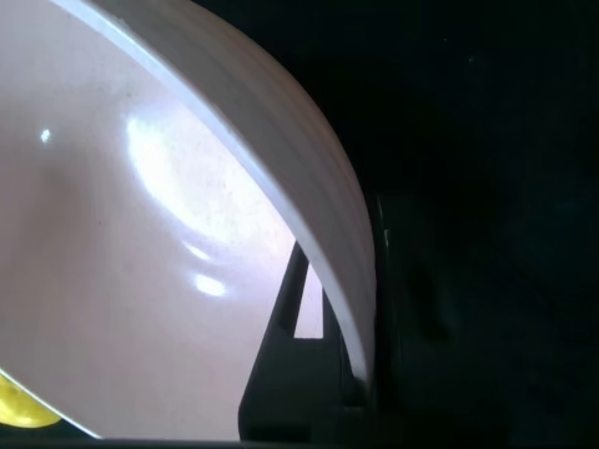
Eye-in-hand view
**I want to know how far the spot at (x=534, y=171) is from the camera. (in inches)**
4 in from the camera.

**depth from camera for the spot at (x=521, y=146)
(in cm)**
11 cm or so.

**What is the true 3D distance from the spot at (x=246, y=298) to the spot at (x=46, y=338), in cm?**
It's about 10 cm.

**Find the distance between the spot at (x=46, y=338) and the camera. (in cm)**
The camera is 20 cm from the spot at (x=46, y=338).

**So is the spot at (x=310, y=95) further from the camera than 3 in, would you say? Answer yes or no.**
Yes.

